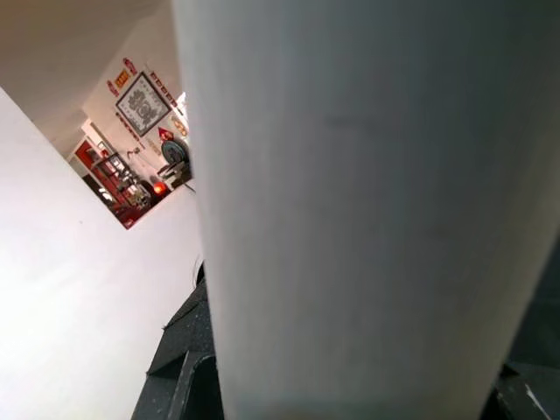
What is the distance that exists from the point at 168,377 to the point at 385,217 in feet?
0.155

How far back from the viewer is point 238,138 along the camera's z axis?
4.9 cm

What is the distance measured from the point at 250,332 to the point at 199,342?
0.013 meters

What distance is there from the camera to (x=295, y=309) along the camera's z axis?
56mm

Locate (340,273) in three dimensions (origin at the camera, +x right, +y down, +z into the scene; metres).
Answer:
(0.009, 0.010, 0.052)

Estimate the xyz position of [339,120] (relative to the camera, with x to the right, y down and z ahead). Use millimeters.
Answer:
(8, -11, 46)

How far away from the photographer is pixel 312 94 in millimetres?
46

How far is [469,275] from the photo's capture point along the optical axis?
0.052 m

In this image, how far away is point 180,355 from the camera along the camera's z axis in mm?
65

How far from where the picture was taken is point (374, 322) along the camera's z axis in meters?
0.055

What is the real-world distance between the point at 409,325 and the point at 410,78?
0.118 ft

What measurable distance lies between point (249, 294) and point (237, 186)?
0.018 metres

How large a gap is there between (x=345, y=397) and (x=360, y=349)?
0.010 meters

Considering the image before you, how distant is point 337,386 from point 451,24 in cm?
5.5

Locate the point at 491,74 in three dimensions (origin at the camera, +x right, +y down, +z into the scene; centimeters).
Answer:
(2.5, -1.6, 4.3)

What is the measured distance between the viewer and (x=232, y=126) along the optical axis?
0.049 metres

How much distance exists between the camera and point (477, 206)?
48mm

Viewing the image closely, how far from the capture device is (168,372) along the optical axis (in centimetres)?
6.4
